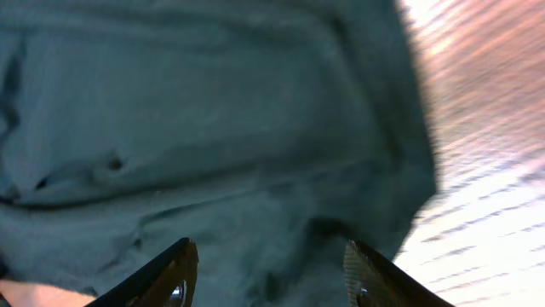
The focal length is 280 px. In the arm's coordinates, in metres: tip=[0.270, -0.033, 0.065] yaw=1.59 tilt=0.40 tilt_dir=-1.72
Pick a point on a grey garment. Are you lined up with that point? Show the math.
Grey garment: pixel (213, 120)
Going straight down, the gripper lands at: (321, 168)
Error right in the image ≈ -0.075 m
Error up in the image ≈ 0.020 m
Image right, in the arm's axes = (cos(yaw), sin(yaw)) = (cos(1.59), sin(1.59)) = (-0.019, 1.000)
Image up, in the arm's axes = (-sin(yaw), cos(yaw)) = (-1.000, -0.019)
Move = error right × image right + error up × image up = -0.075 × (-0.019, 1.000) + 0.020 × (-1.000, -0.019) = (-0.019, -0.075) m
Target = tip + move = (0.270, -0.033) + (-0.019, -0.075) = (0.251, -0.108) m
Distance to move = √((-0.019)² + (-0.075)²) = 0.077 m
Lined up (within 0.02 m)? 0.077 ≥ 0.02, so no
